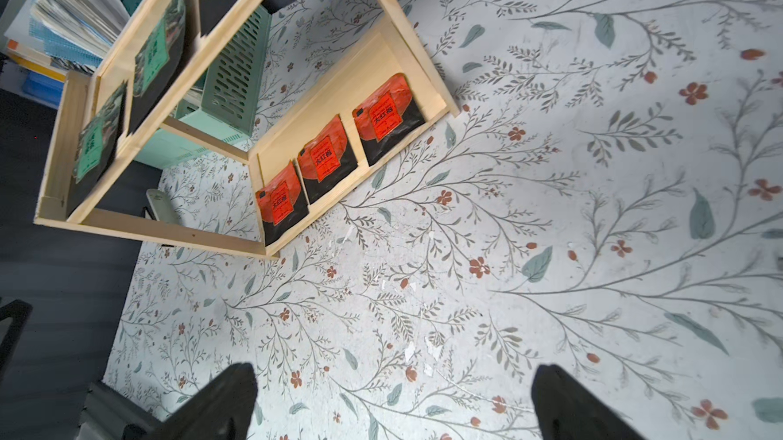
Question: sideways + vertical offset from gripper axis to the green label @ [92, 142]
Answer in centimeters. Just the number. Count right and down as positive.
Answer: -24.9, -2.6

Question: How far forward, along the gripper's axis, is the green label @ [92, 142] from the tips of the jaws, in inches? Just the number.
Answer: 6.8

